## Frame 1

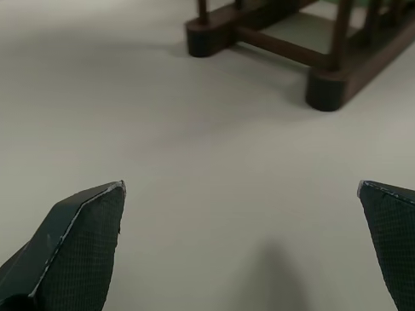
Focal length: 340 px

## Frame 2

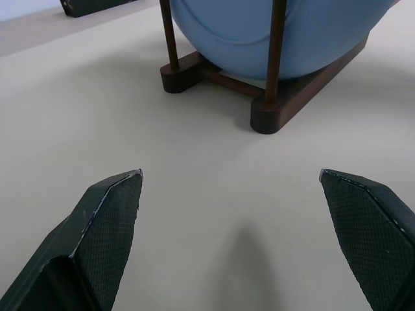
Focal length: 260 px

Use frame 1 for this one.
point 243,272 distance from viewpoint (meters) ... 0.123
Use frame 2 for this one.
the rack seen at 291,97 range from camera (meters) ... 0.192
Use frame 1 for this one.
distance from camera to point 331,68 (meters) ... 0.186
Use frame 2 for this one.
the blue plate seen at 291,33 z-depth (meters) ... 0.163
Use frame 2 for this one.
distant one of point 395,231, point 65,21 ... point 65,21
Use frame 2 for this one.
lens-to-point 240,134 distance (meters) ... 0.202
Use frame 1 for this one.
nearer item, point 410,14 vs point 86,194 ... point 86,194
